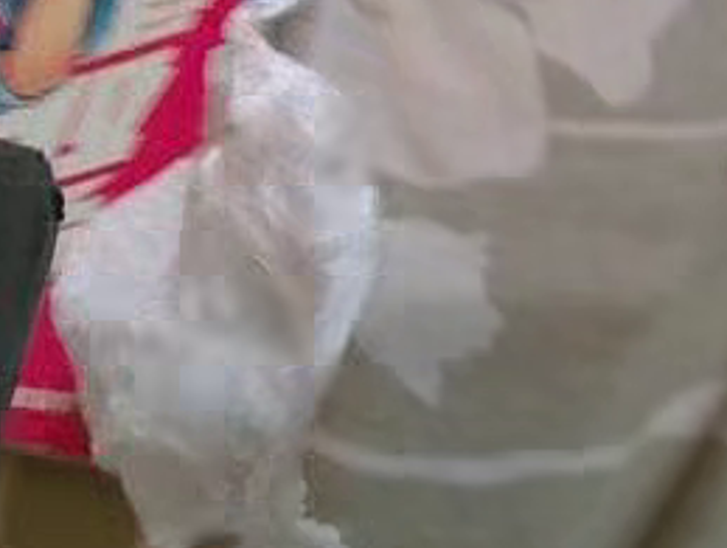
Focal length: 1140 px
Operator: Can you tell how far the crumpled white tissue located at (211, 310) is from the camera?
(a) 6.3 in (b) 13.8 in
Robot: (a) 6.3 in
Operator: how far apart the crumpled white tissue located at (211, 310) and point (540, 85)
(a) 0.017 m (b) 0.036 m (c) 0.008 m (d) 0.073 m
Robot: (d) 0.073 m
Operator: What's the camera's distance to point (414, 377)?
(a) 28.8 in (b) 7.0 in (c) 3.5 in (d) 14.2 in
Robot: (b) 7.0 in
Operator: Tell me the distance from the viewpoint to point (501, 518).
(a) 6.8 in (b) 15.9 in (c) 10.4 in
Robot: (a) 6.8 in
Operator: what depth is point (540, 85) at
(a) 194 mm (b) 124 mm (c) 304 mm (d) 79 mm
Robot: (a) 194 mm
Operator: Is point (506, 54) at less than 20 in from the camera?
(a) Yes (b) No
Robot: (a) Yes
